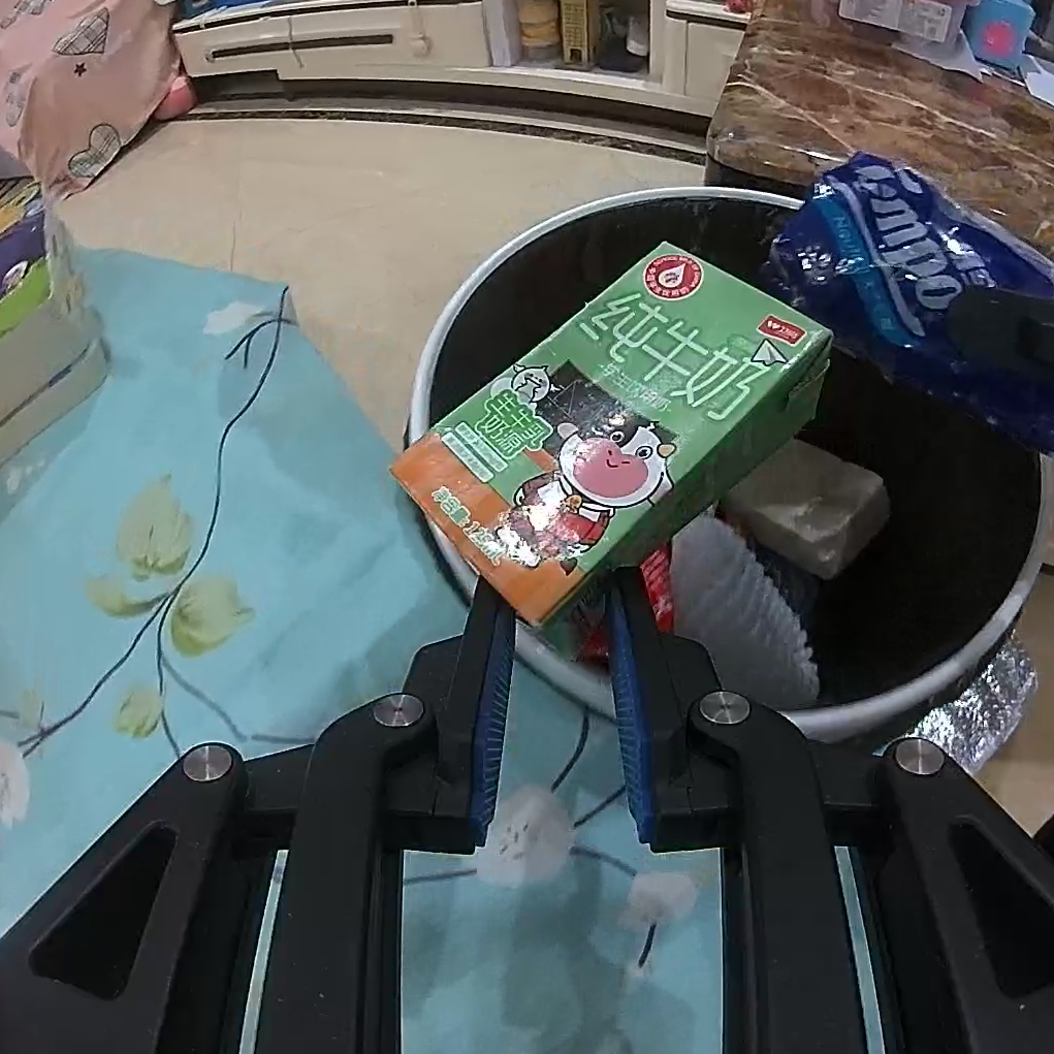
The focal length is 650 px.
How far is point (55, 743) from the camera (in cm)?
13.4
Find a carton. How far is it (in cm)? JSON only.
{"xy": [623, 425], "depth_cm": 11.6}
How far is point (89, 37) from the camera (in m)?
1.077
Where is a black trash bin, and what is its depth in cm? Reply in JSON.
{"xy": [932, 449], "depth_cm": 22.0}
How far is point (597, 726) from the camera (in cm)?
13.9
